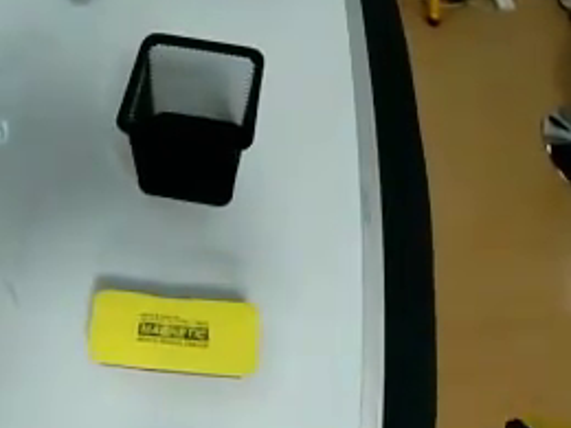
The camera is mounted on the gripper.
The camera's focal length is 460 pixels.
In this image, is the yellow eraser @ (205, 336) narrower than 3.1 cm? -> No.
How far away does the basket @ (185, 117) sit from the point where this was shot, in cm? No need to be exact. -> 36 cm.
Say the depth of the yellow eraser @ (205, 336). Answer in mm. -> 290 mm.
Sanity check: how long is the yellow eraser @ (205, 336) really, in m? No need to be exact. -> 0.11 m.
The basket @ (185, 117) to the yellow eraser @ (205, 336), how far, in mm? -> 170 mm.
